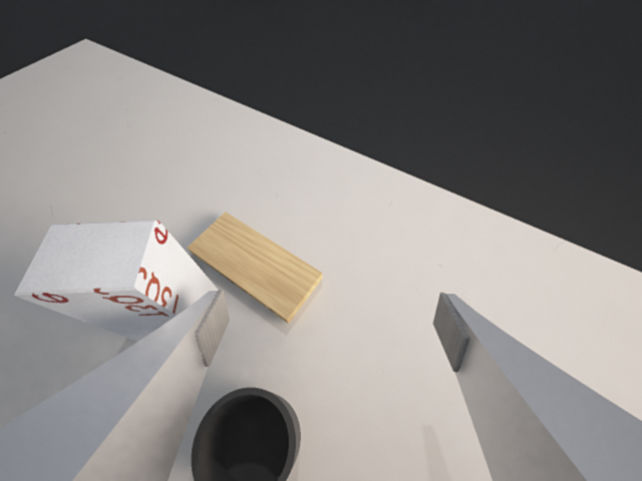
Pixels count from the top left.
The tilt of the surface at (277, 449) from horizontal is 0°.
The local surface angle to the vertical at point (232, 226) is 90°.
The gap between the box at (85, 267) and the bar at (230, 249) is 8 mm.
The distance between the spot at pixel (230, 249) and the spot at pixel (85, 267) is 77 mm.
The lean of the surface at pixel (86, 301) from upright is 0°.
